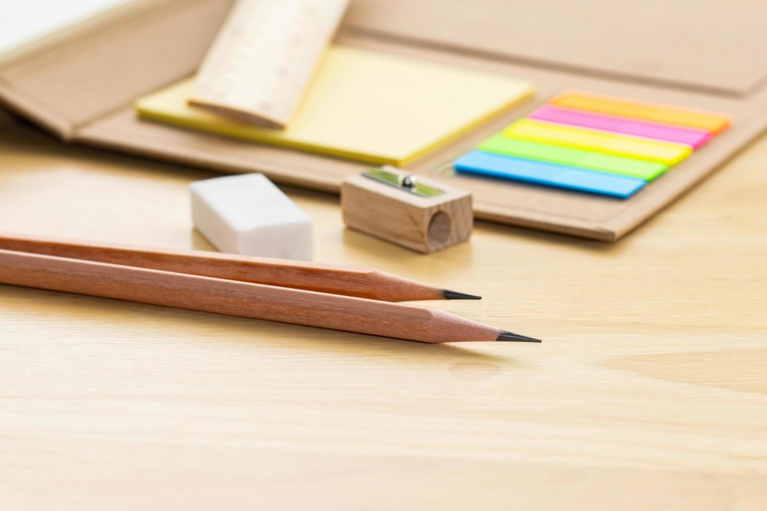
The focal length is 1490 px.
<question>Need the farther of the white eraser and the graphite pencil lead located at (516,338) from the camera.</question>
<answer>The white eraser.</answer>
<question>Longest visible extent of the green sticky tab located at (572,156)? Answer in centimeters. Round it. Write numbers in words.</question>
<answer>Four centimetres.</answer>
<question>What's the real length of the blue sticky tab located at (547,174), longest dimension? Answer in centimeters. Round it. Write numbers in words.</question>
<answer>Four centimetres.</answer>
